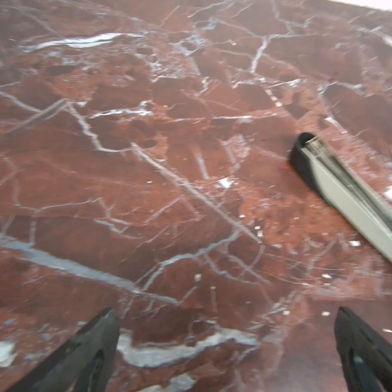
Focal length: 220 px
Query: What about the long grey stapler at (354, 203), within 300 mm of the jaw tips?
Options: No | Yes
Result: Yes
